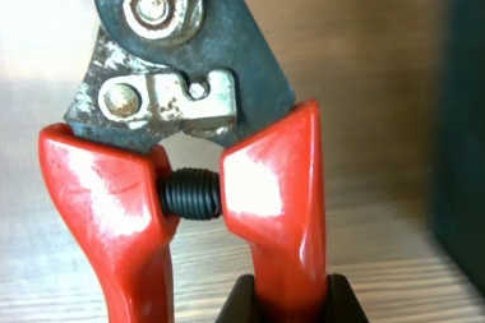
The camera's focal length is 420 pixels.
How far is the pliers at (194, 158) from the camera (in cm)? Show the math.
Actual size ≈ 4.7 cm
Endpoints: (54, 200), (320, 121)
Size in the image = sqrt((320 - 54)^2 + (200 - 121)^2) = 277 px
Depth = focal length * actual size / size in the image = 420 * 4.7 / 277 = 7.1 cm
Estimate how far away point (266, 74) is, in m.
0.069
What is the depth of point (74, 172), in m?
0.069
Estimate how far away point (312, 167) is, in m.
0.069
